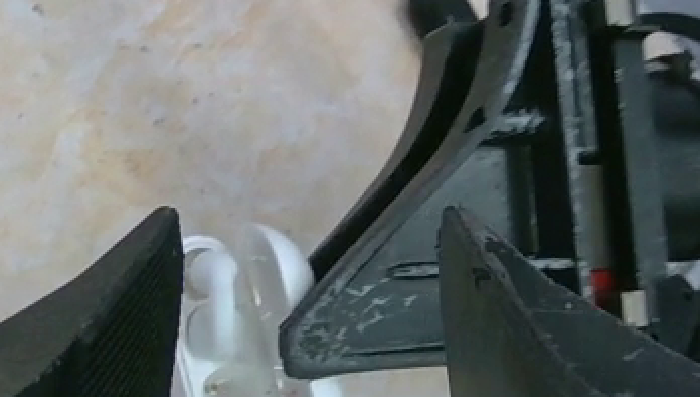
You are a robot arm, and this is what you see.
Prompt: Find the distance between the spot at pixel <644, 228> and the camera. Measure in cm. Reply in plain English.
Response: In camera coordinates, the spot at pixel <644, 228> has a depth of 23.5 cm.

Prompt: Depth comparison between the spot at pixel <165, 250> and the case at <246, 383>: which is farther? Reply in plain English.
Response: As for the spot at pixel <165, 250> and the case at <246, 383>, the farther away is the case at <246, 383>.

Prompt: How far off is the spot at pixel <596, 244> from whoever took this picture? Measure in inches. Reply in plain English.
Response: The distance from the camera to the spot at pixel <596, 244> is 9.3 in.

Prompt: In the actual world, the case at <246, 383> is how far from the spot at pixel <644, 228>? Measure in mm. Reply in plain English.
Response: The distance from the case at <246, 383> to the spot at pixel <644, 228> is 112 mm.

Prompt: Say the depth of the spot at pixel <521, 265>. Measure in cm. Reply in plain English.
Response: Looking through the camera, the spot at pixel <521, 265> is about 11.8 cm away.

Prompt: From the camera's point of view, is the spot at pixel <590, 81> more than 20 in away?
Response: nope

